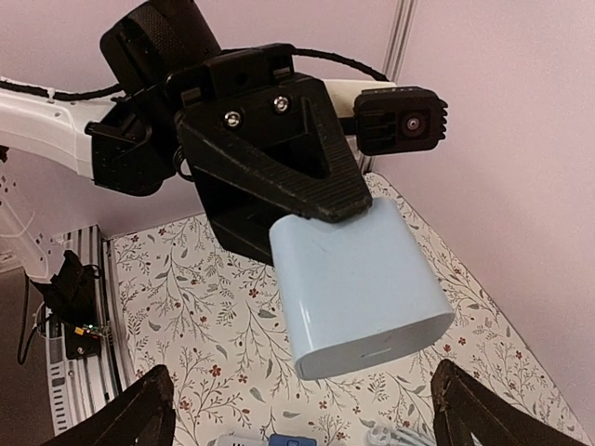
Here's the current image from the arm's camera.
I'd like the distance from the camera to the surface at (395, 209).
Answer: Approximately 91 millimetres.
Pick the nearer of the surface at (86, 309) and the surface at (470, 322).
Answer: The surface at (86, 309).
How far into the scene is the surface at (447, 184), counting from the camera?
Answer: Approximately 654 millimetres.
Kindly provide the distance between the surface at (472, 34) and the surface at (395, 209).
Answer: Approximately 603 millimetres.
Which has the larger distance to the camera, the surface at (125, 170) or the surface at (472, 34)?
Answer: The surface at (472, 34).
